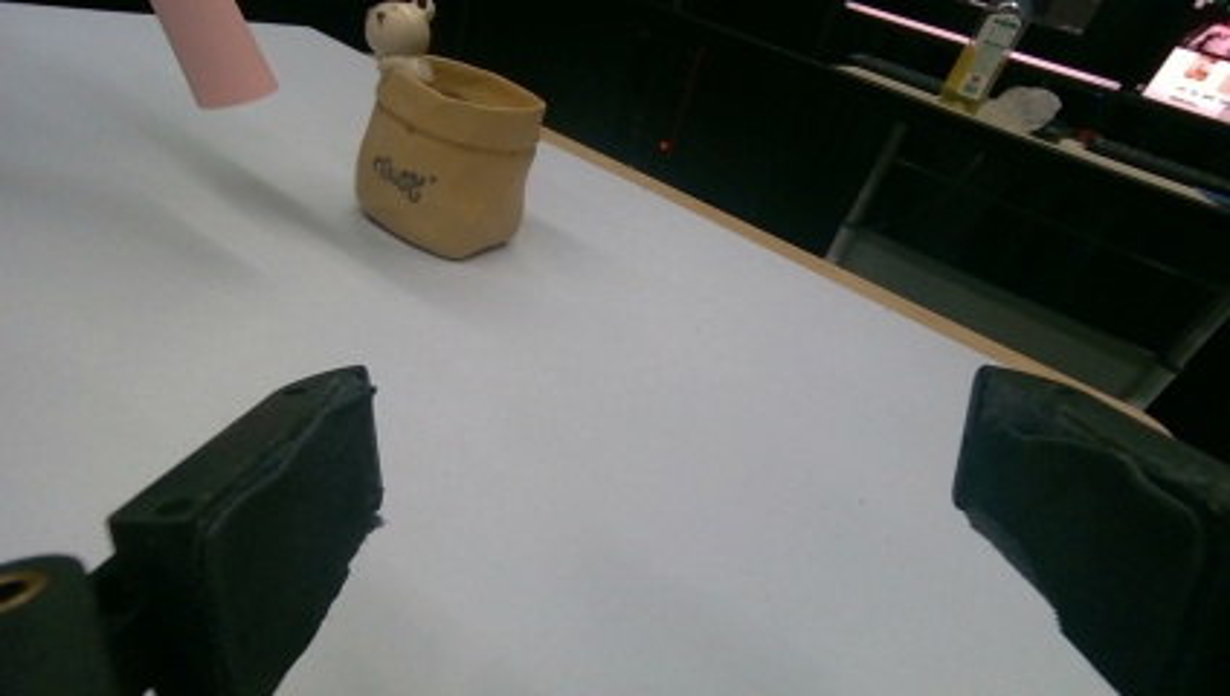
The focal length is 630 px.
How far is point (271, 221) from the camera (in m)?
0.296
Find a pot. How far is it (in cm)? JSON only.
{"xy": [442, 160], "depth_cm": 28.4}
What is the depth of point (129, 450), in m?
0.173
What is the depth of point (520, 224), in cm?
33.7
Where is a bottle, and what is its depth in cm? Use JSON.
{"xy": [984, 50], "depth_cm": 109.2}
